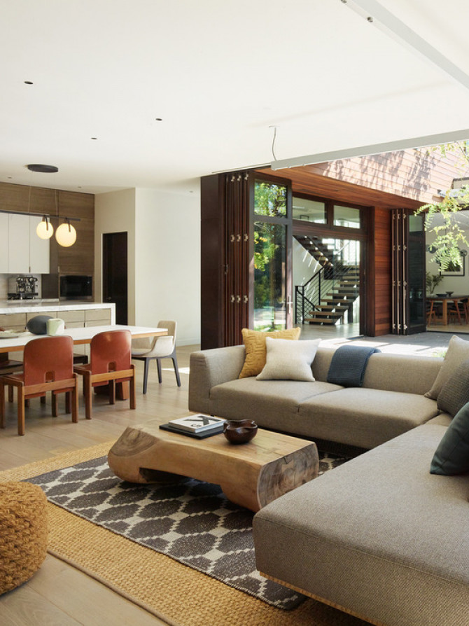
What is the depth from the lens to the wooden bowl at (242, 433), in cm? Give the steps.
Edge pixels: (223, 431), (257, 431)
Actual size across the view ≈ 18.1 cm
Apparent size = 257 - 223 = 34 px
Focal length ≈ 550 px
Depth = focal length * actual size / apparent size = 550 * 18.1 / 34 = 292.8 cm
